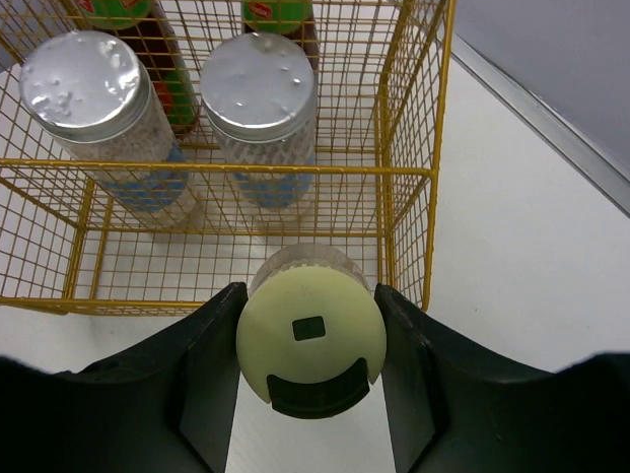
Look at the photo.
> At what distance from the camera does the surface at [49, 322] appear? (in centimetres)
That's 33.5 centimetres.
> Where along the depth axis is the basket seen at [293, 172], counting from the camera? (in centimetres)
I'd estimate 21.5 centimetres.
> Report the depth value at the green-capped bottle seen at [311, 348]. (in centimetres)
Depth: 11.9 centimetres.
> Report the depth value at the surface at [320, 360]. (in centimetres)
11.9 centimetres or so.
> Along the viewing direction, how far away is the surface at [373, 87]? (in centimetres)
That's 40.4 centimetres.
> How far back from the lens is the surface at [361, 14]? (in centimetres)
44.1 centimetres.
